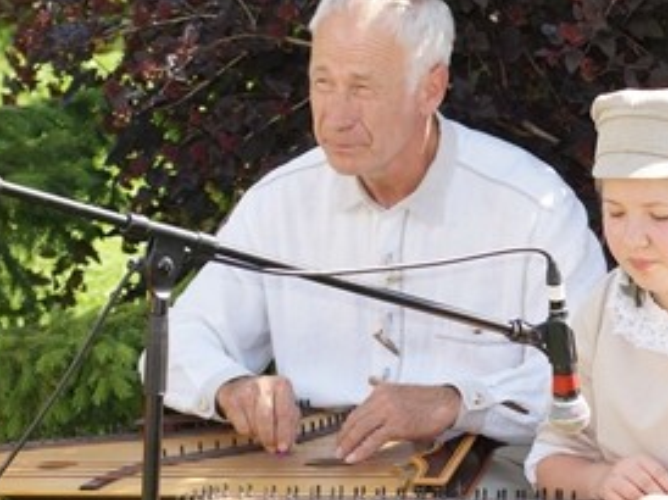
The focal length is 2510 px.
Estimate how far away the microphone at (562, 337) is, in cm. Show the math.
Opposite edges: (553, 262), (569, 430)
Real size across the view ~ 25.1 cm
Size in the image = sqrt((569 - 553)**2 + (430 - 262)**2) = 169 px
Depth = focal length * real size / size in the image = 2510 * 25.1 / 169 = 372.8 cm
